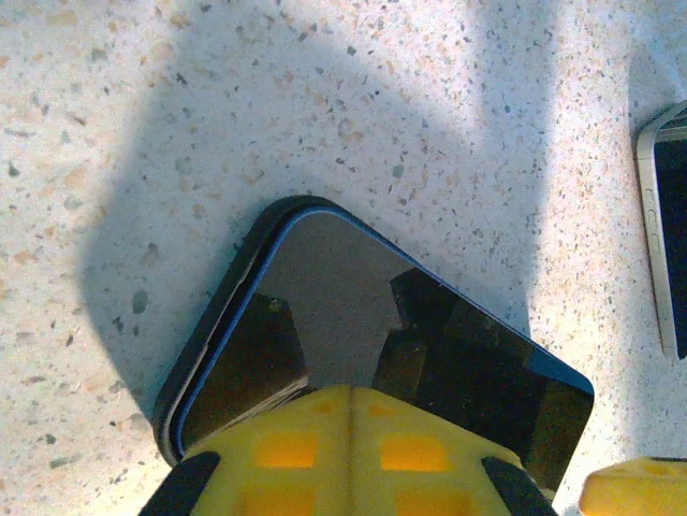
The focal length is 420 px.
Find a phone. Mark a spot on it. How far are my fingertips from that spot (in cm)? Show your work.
Where the fingertips would meet: at (349, 411), depth ≈ 9.3 cm
Phone: at (661, 144), depth ≈ 21.6 cm
Forward = object depth - fingertip depth = 21.6 - 9.3 = 12.3 cm
Right of the fingertips ≈ 16.5 cm
Down from the fingertips ≈ -9.3 cm
Distance = sqrt(forward^2 + right^2 + down^2) = sqrt(12.3^2 + 16.5^2 + (-9.3)^2) = 22.6 cm
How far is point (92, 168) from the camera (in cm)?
9.0
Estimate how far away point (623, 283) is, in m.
0.224
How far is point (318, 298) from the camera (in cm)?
10.9
